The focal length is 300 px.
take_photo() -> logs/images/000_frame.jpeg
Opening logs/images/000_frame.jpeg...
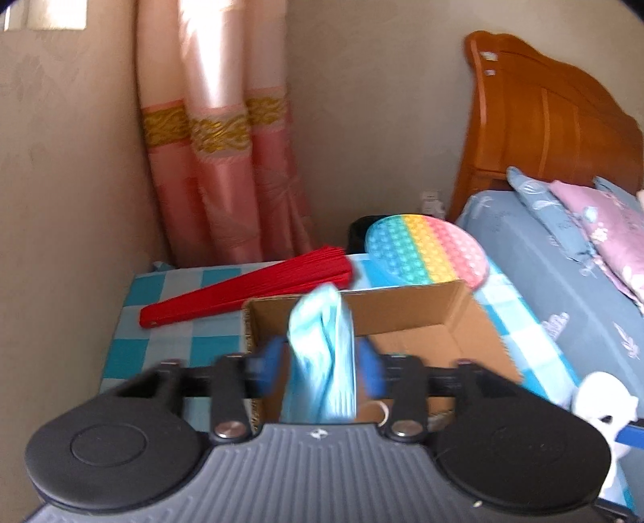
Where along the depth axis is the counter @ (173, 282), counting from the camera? 380 mm
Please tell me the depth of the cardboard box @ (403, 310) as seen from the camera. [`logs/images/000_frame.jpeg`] 304 mm
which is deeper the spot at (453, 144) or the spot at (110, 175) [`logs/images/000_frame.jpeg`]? the spot at (453, 144)
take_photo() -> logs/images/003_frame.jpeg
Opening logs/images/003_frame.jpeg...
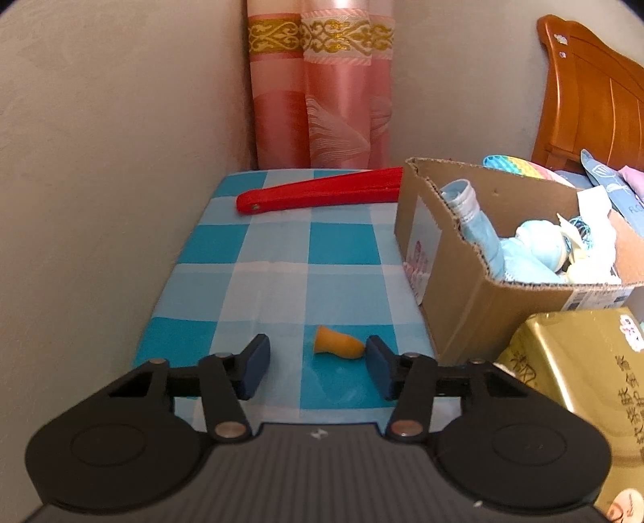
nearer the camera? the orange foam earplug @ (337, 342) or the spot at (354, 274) the orange foam earplug @ (337, 342)
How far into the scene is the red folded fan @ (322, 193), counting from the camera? 285 mm
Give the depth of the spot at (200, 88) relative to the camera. 249 mm
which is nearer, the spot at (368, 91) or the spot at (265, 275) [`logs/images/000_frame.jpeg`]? the spot at (265, 275)
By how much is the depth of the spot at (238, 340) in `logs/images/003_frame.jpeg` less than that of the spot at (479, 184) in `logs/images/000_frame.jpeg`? 765 mm
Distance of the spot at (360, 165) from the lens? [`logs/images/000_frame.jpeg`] 1044 mm
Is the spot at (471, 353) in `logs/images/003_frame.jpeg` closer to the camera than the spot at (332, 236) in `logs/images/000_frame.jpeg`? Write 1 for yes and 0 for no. 1
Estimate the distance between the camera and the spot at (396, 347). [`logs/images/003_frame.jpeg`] 169 mm
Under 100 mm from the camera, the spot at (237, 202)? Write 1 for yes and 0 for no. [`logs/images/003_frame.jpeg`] 0
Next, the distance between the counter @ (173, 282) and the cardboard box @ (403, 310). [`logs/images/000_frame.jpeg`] 299 mm
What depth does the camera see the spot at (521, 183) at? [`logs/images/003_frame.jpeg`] 209 mm
